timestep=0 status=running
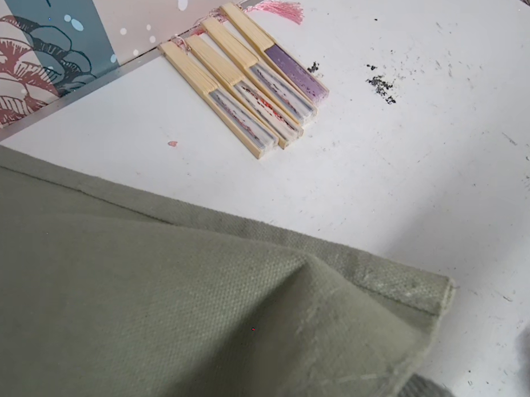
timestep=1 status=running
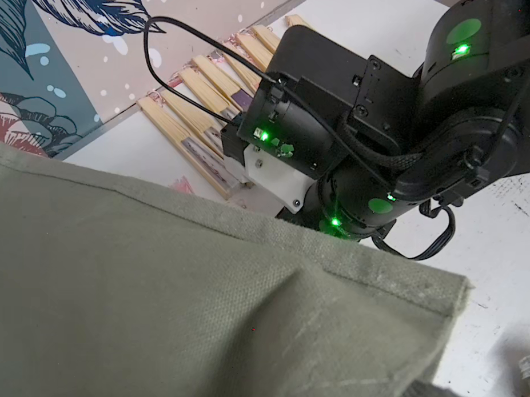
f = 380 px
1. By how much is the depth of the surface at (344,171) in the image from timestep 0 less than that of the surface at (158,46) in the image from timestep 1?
135 mm
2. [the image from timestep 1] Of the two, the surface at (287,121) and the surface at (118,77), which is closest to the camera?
the surface at (287,121)
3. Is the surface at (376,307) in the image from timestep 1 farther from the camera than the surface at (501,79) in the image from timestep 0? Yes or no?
no
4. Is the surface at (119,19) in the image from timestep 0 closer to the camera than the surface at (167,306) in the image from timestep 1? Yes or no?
no
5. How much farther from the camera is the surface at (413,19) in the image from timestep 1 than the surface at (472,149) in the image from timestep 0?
173 mm
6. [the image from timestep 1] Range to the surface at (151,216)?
about 150 mm
